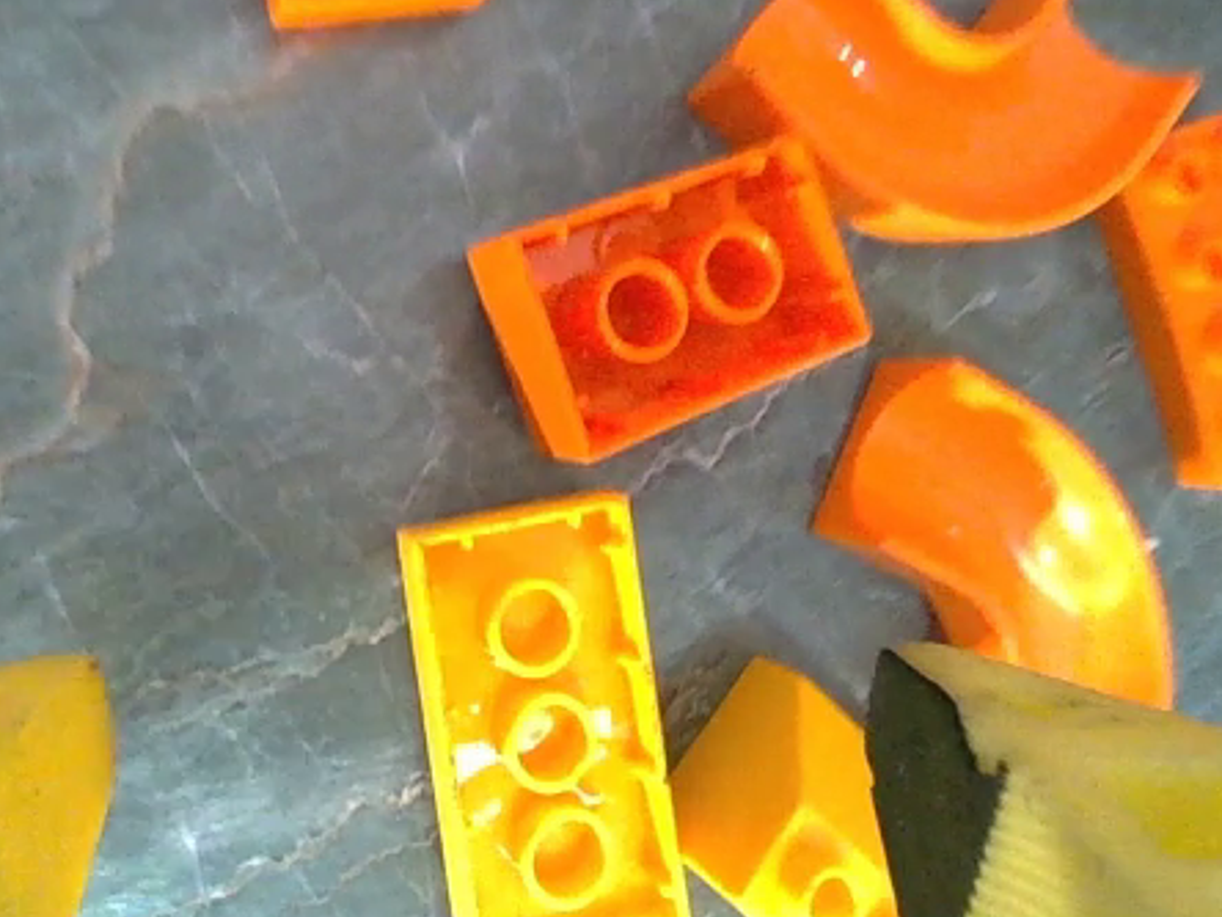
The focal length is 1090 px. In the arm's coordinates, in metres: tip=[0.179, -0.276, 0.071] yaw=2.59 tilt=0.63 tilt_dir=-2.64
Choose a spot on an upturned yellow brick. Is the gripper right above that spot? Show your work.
Upturned yellow brick: pixel (540, 731)
Where the gripper would land: (333, 590)
Offset right in the picture ≈ 0.027 m
Offset up in the picture ≈ -0.019 m
Picture right, in the arm's axes = (cos(yaw), sin(yaw)) = (cos(2.59), sin(2.59)) = (-0.852, 0.524)
Picture up, in the arm's axes = (-sin(yaw), cos(yaw)) = (-0.524, -0.852)
Move = offset right × picture right + offset up × picture up = 0.027 × (-0.852, 0.524) + (-0.019) × (-0.524, -0.852) = (-0.013, 0.030) m
New position = tip + move = (0.179, -0.276) + (-0.013, 0.030) = (0.166, -0.246) m
Distance to move = √((-0.013)² + 0.030²) = 0.033 m
Lined up (within 0.02 m)? 0.033 ≥ 0.02, so no
